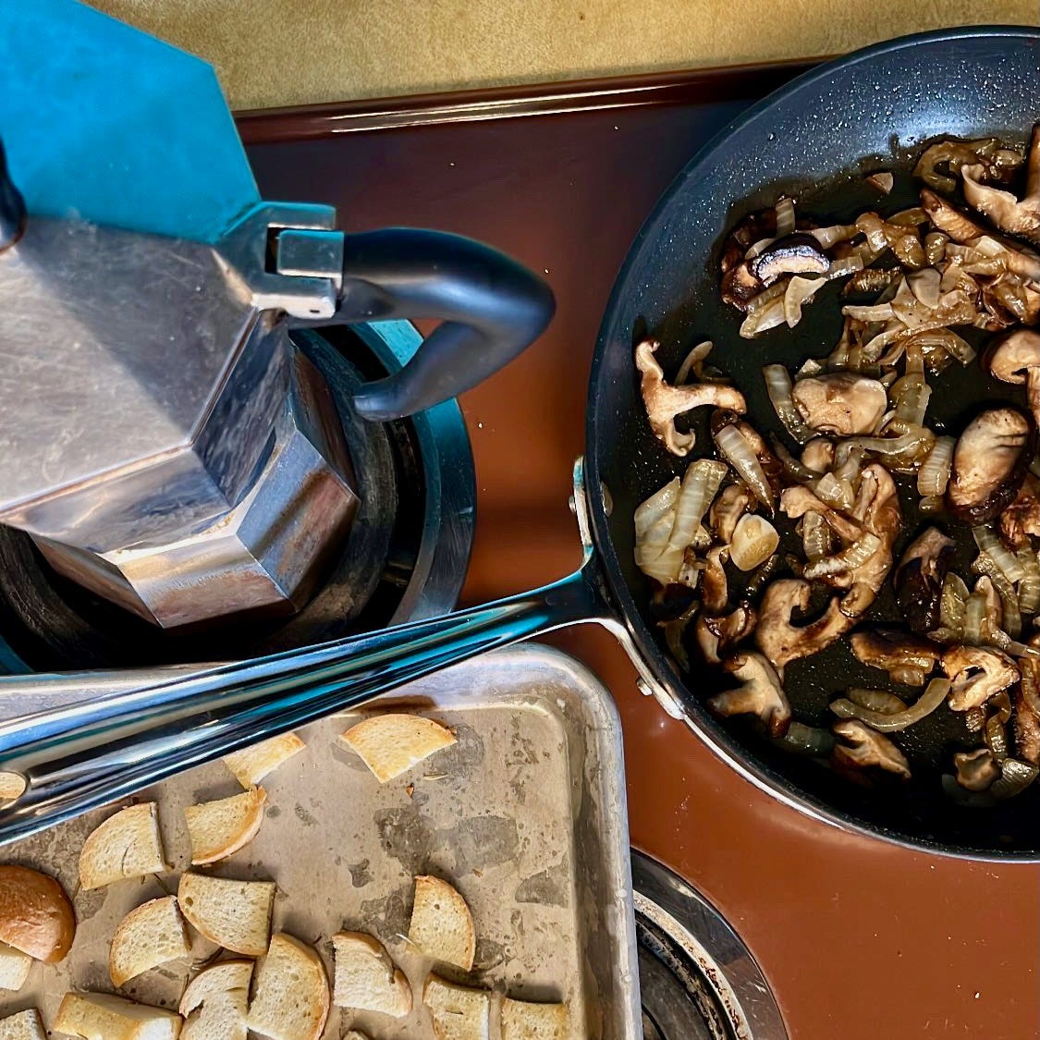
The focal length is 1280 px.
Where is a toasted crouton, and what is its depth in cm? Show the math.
Pixel: (397, 742)
Edges: (348, 747), (454, 737)
Size in the image = √((454 − 348)² + (747 − 737)²) = 106 px
Physical size ≈ 3.9 cm
Depth = focal length × physical size / size in the image = 1280 × 3.9 / 106 = 47.1 cm
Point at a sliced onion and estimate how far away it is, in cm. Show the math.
Pixel: (898, 716)
Edges: (837, 715), (946, 698)
Size in the image = √((946 − 837)² + (715 − 698)²) = 110 px
Physical size ≈ 4.1 cm
Depth = focal length × physical size / size in the image = 1280 × 4.1 / 110 = 47.7 cm
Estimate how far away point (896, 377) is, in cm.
49.1
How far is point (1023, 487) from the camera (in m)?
0.481
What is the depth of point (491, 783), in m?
0.487
